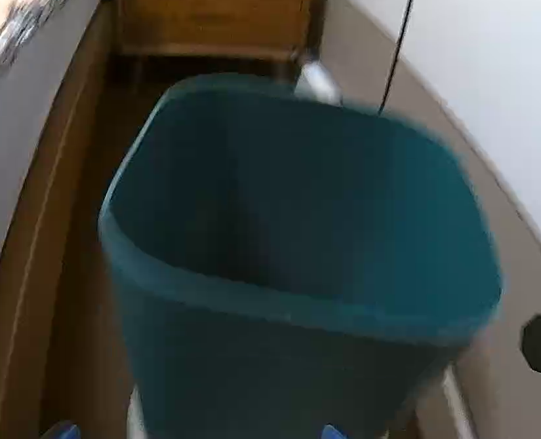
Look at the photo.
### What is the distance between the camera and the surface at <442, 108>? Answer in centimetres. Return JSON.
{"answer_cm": 66.9}

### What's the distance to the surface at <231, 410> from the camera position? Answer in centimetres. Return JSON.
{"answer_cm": 27.3}

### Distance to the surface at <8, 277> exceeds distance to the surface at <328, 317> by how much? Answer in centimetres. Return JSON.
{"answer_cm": 20.2}

